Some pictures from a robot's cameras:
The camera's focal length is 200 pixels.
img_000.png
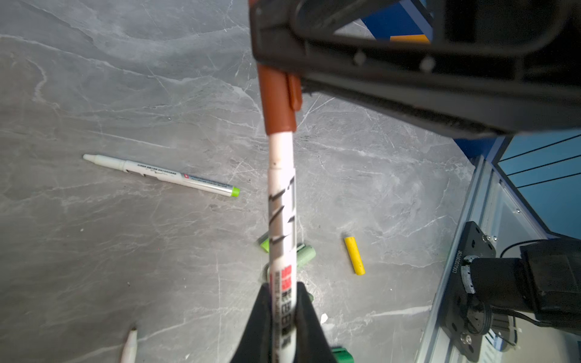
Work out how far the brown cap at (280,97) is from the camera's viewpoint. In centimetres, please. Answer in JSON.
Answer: {"value_cm": 7}
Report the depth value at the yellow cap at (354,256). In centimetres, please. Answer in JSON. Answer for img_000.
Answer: {"value_cm": 24}
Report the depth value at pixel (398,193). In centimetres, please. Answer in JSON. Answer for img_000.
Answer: {"value_cm": 32}
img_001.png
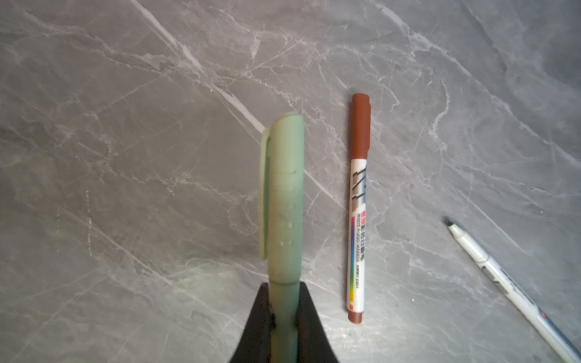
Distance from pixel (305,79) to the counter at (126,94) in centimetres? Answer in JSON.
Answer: {"value_cm": 13}
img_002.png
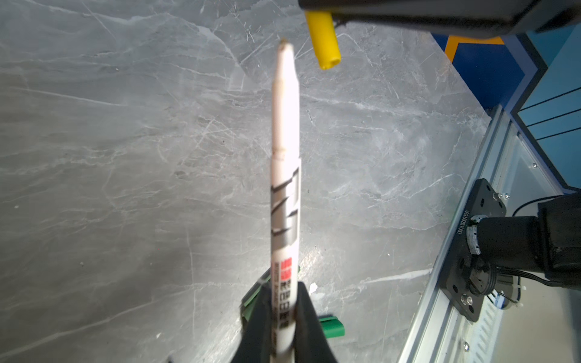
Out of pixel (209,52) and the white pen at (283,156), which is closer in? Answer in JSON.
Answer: {"value": "white pen at (283,156)"}
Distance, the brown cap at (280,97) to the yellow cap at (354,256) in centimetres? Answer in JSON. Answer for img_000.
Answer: {"value_cm": 22}
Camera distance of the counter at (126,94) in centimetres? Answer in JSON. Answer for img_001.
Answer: {"value_cm": 14}
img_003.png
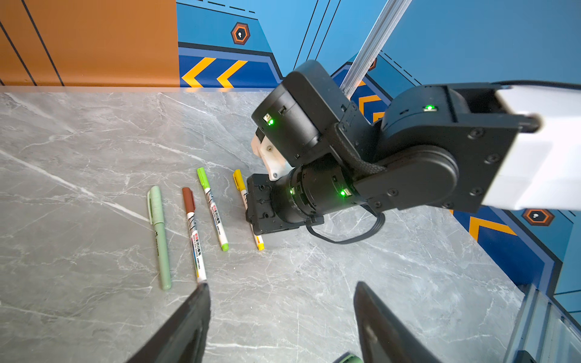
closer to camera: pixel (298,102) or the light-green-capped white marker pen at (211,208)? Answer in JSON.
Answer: {"value": "pixel (298,102)"}
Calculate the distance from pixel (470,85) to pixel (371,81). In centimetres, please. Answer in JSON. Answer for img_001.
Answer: {"value_cm": 8}
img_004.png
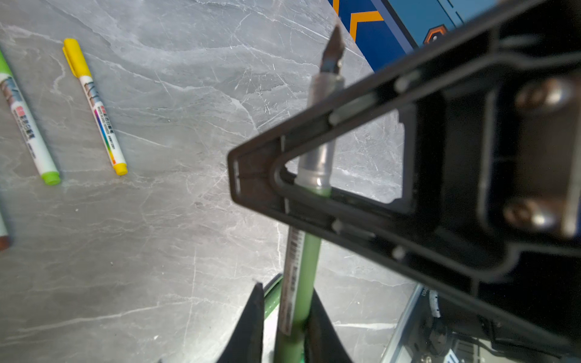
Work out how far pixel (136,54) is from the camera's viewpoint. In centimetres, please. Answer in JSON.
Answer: {"value_cm": 24}
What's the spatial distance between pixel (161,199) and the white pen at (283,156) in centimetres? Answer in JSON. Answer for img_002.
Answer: {"value_cm": 14}
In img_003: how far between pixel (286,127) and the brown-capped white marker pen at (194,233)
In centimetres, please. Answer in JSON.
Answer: {"value_cm": 21}
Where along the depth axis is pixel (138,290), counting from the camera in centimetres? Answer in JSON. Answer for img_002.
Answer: {"value_cm": 15}
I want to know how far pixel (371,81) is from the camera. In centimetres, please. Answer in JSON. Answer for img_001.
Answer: {"value_cm": 15}
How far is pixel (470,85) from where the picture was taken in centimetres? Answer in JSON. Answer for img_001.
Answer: {"value_cm": 15}
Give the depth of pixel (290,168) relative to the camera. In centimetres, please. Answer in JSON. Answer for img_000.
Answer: {"value_cm": 7}
